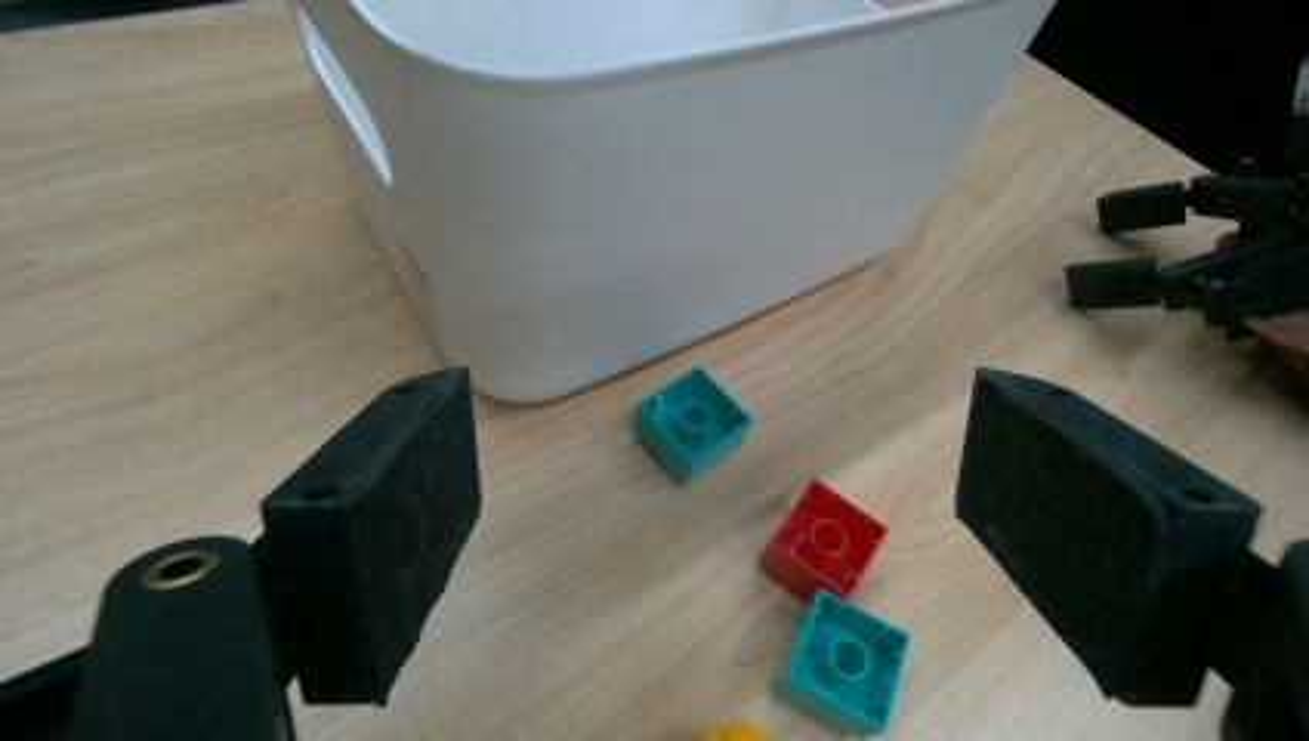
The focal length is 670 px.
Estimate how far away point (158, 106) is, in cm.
33.5
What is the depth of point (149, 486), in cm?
22.6
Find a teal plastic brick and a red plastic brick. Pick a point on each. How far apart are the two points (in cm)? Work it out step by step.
Teal plastic brick: at (693, 424), depth ≈ 25.9 cm
Red plastic brick: at (825, 544), depth ≈ 23.6 cm
Offset across the image ≈ 6.1 cm
Depth offset = 25.9 - 23.6 = 2.3 cm
Distance = √(offset across the image² + depth offset²) = √(6.1² + 2.3²) = 6.5 cm
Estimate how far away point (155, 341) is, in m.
0.26
